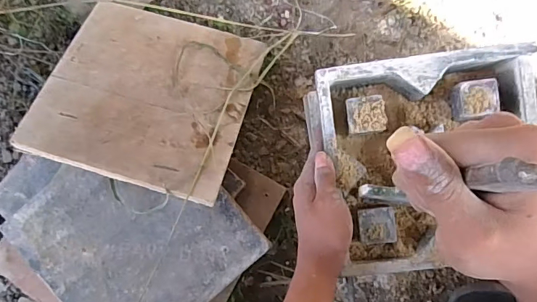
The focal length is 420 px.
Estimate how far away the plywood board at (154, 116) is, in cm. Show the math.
Opposite edges: (52, 71), (241, 126)
Real span ~ 24.9 cm
Span in pixels = sqrt((241 - 52)**2 + (126 - 71)**2) = 197 px
Depth = focal length * real span / span in pixels = 420 * 24.9 / 197 = 53.1 cm
